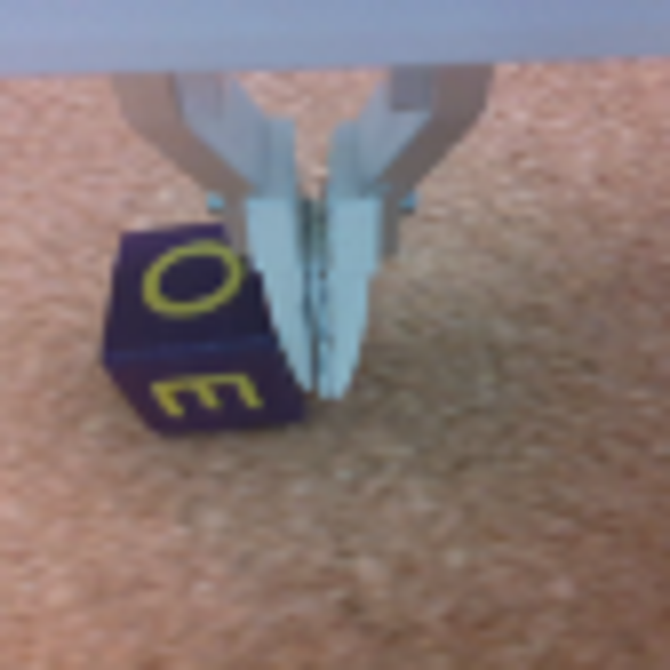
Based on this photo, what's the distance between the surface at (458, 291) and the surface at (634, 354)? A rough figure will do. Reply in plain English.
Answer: Taking depth into account, the surface at (458, 291) and the surface at (634, 354) are 4 cm apart.
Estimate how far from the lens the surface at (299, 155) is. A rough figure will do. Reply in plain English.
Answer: The distance between the camera and the surface at (299, 155) comes out to 24 cm.
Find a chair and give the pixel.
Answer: There isn't a chair in this view.
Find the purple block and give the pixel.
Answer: (187, 338)
